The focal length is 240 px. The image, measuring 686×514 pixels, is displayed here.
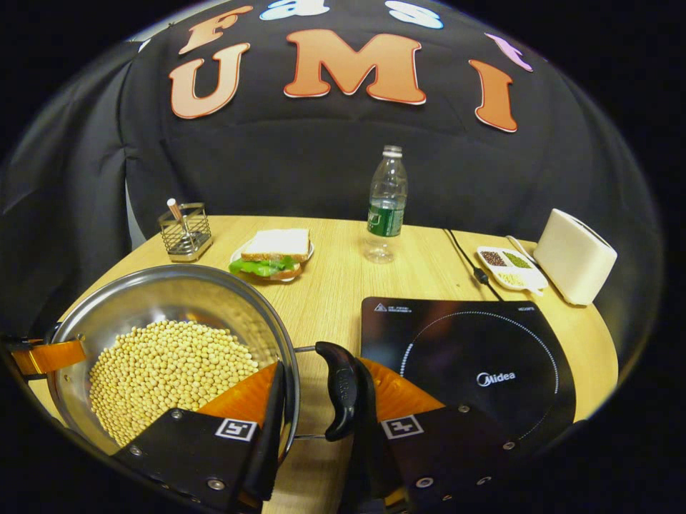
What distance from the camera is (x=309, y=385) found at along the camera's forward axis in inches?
7.92

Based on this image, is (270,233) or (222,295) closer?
(222,295)

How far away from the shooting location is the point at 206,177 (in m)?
0.568

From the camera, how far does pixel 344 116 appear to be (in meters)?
0.482

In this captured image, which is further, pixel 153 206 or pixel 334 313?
pixel 153 206

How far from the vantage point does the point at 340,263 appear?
426 millimetres

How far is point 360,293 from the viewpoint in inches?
13.89

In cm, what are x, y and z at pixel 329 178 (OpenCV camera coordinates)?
(-3.3, -24.3, 58.7)

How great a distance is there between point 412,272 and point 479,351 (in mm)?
236

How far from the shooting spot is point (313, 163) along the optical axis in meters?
0.563

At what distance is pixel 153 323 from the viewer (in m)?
0.189

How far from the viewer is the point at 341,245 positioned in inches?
19.17

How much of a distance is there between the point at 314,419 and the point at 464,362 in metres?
0.158

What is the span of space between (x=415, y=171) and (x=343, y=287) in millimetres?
420

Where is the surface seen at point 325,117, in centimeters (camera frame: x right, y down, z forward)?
(-3.2, -40.8, 48.4)

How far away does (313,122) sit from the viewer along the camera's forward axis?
0.491 m

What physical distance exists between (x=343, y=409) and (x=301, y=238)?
0.359 metres

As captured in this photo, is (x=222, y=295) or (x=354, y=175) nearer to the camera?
(x=222, y=295)

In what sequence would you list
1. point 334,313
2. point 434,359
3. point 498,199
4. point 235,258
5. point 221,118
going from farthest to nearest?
point 498,199
point 221,118
point 235,258
point 334,313
point 434,359

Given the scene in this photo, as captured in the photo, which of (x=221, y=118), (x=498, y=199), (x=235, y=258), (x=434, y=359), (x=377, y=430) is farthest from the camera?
(x=498, y=199)

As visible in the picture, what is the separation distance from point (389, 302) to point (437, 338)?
0.256 ft

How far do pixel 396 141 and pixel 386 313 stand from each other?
0.501 m

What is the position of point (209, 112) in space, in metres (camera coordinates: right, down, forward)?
(-0.362, -0.480, 0.438)
